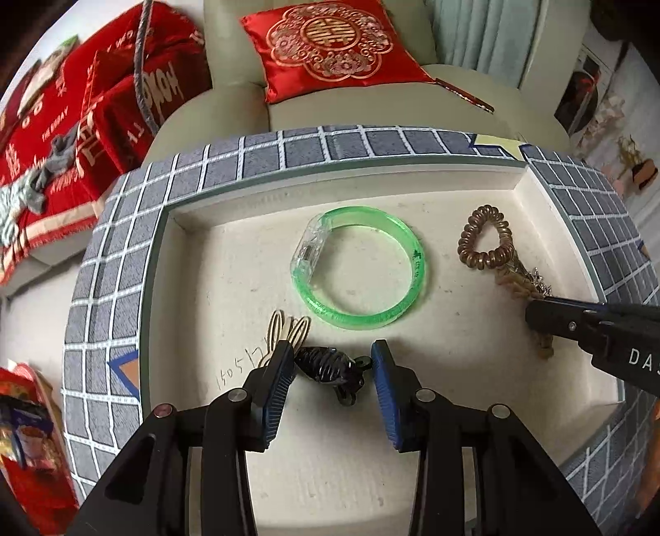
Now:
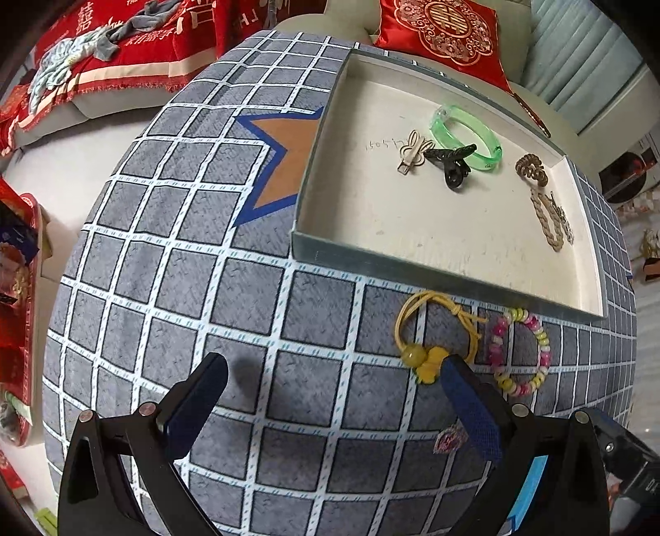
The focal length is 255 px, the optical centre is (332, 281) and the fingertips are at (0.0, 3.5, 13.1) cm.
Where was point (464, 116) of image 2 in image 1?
[352, 216]
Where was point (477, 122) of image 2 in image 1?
[375, 215]
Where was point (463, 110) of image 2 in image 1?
[348, 206]
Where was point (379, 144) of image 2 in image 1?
[231, 370]
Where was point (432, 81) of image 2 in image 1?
[290, 184]
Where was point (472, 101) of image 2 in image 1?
[361, 176]
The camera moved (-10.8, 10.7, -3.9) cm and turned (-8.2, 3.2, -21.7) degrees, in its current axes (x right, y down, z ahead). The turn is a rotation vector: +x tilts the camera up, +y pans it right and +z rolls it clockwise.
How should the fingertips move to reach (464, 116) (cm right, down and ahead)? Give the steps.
Same point in image 1: (352, 216)
Lens distortion: too large to triangulate
Depth ≈ 18.7 cm
Right of the camera ≈ 12.9 cm
Down from the camera ≈ -16.3 cm
Offset = (right, down, depth) − fingertips = (12.9, -16.3, 18.7) − (0.0, 3.5, 13.1) = (12.9, -19.8, 5.6) cm
Would closing now pinch that exact spot? no
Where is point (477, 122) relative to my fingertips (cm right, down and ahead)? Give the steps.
Same point in image 1: (375, 215)
Lens distortion: too large to triangulate
Depth ≈ 18.6 cm
Right of the camera ≈ 14.3 cm
Down from the camera ≈ -15.8 cm
Offset = (right, down, depth) − fingertips = (14.3, -15.8, 18.6) − (0.0, 3.5, 13.1) = (14.3, -19.3, 5.5) cm
Would closing now pinch that exact spot? no
